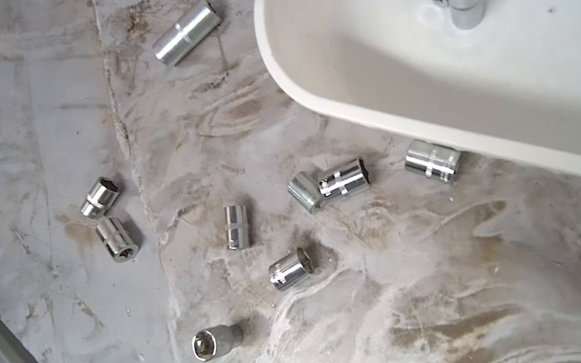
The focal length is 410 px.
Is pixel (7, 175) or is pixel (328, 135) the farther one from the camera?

pixel (7, 175)

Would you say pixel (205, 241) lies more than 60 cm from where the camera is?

no

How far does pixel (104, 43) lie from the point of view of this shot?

about 34.3 cm

